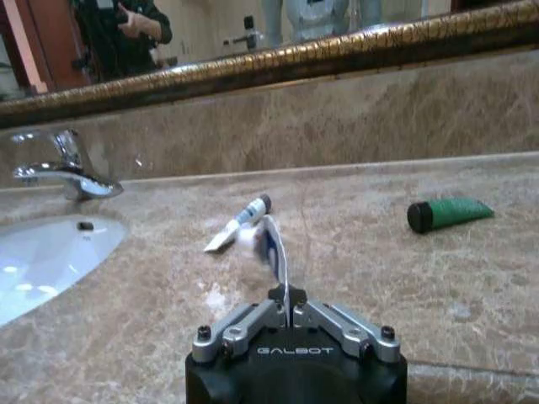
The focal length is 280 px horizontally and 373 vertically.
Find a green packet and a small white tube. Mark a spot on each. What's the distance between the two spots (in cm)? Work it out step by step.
Green packet: pixel (446, 214), depth: about 31.6 cm
Small white tube: pixel (239, 222), depth: about 37.5 cm
Gap across the image: about 24.6 cm
Depth gap = 37.5 - 31.6 = 5.9 cm
Distance = sqrt(gap across the image^2 + depth gap^2) = sqrt(24.6^2 + 5.9^2) = 25.3 cm
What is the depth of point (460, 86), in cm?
45.4
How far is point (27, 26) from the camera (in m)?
2.058
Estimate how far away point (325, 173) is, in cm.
51.7
